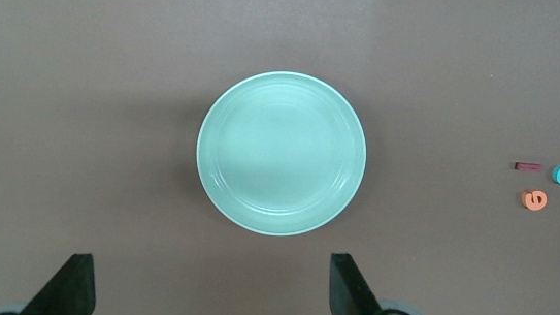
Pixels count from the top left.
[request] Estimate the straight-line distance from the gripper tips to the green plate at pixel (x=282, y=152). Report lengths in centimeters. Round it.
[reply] 33 centimeters.
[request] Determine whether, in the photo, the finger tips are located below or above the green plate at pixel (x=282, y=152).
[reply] Below.
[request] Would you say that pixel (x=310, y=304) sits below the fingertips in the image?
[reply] Yes.
